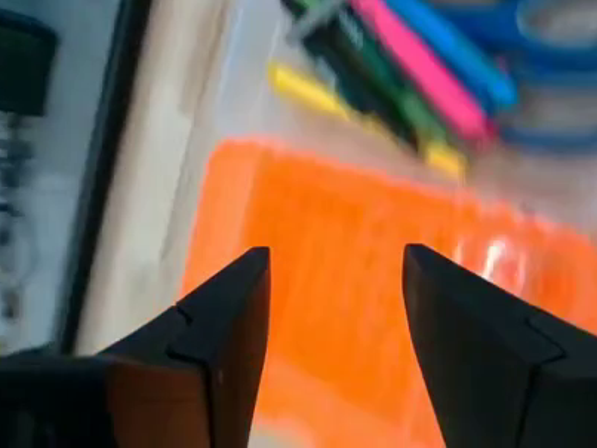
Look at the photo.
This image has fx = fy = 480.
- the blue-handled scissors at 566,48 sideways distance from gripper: Right 0.10 m.
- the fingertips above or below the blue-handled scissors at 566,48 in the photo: Below.
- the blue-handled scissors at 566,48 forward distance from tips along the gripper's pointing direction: 0.10 m.
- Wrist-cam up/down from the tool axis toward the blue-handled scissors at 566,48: Up.
